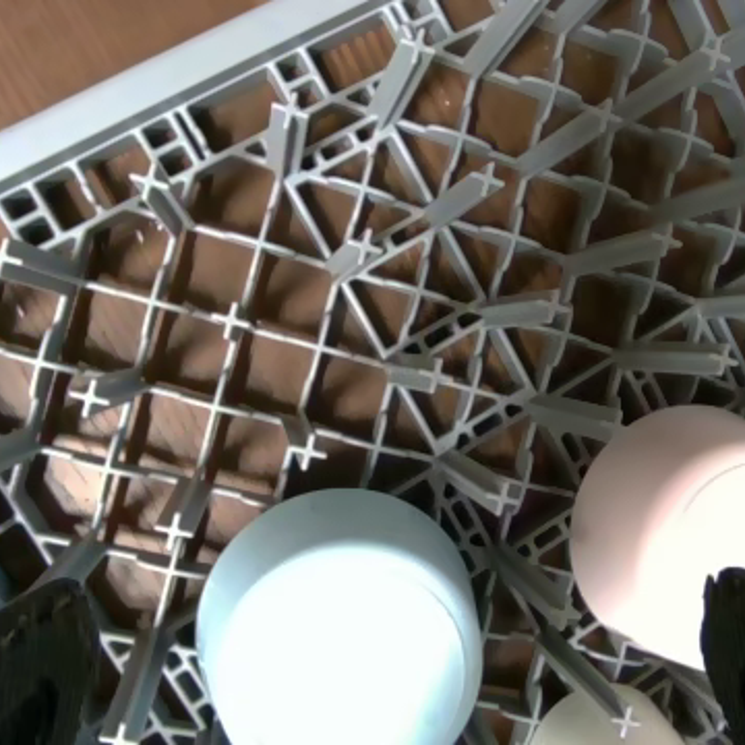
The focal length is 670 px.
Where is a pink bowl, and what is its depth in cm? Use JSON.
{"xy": [710, 528], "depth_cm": 27.6}
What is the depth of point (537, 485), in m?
0.350
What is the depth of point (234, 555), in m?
0.272
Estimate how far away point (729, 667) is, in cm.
8.8
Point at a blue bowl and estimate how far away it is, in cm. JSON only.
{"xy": [338, 621], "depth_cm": 24.7}
